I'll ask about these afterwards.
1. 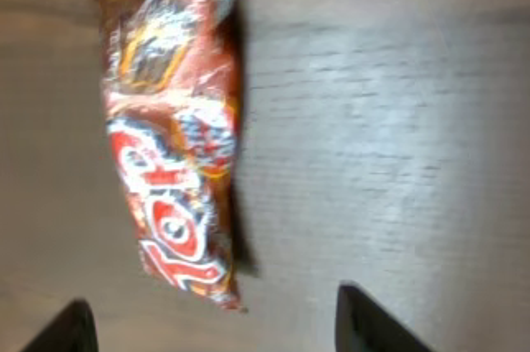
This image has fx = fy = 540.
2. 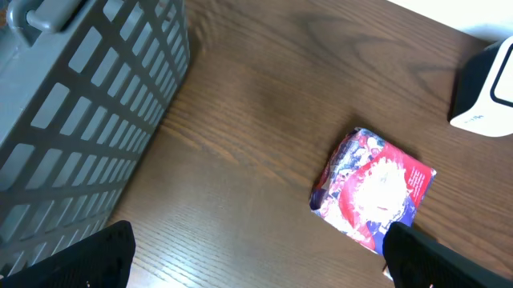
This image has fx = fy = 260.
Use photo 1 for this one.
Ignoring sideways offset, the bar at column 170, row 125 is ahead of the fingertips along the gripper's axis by 8.6 cm.
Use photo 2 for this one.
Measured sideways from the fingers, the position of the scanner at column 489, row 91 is 31.6 cm to the right.
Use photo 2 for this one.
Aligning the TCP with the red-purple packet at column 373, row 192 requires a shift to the right.
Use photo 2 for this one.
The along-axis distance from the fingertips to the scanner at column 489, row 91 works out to 27.9 cm.
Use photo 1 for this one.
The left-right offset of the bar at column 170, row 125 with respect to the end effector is 1.0 cm to the left.
